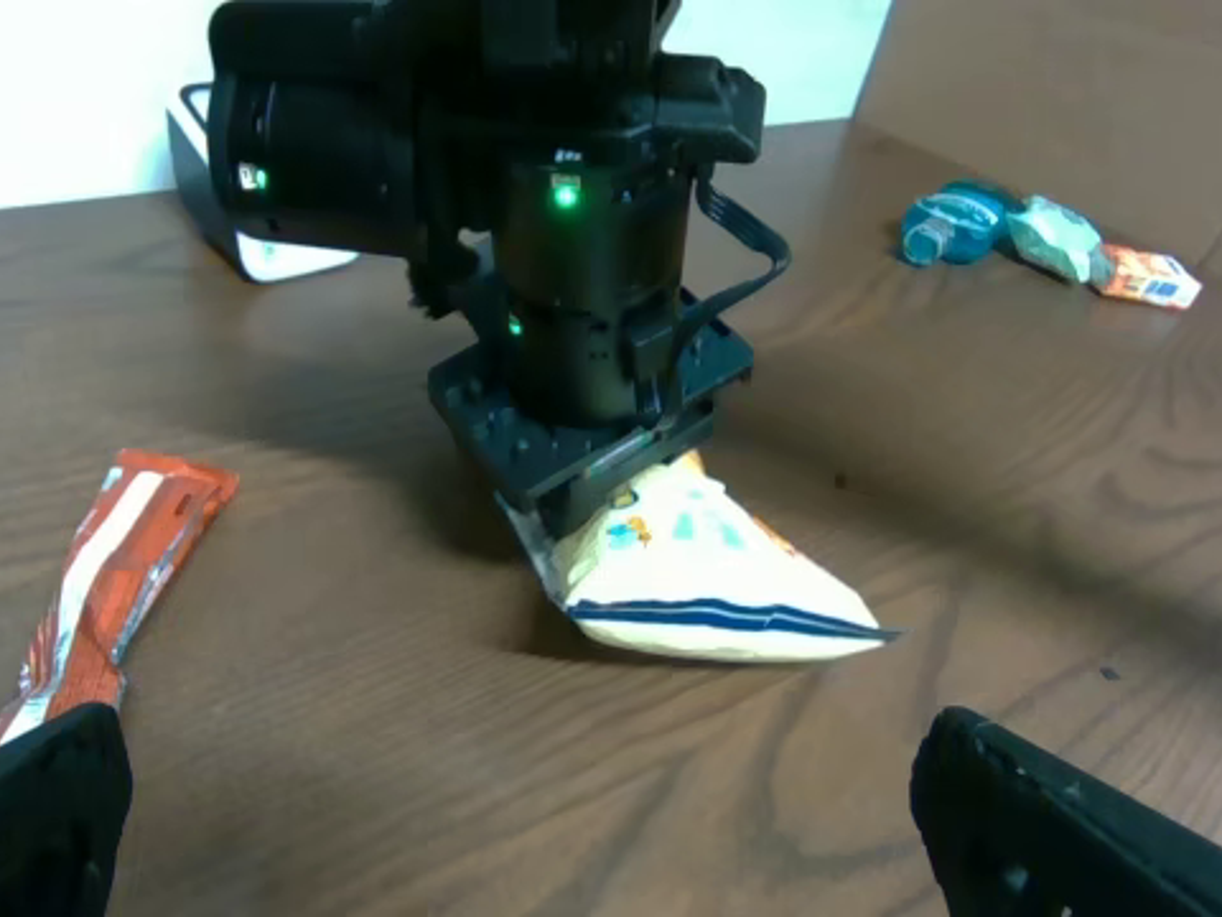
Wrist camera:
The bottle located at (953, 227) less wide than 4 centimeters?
No
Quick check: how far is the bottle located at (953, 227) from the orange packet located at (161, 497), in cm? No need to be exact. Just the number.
66
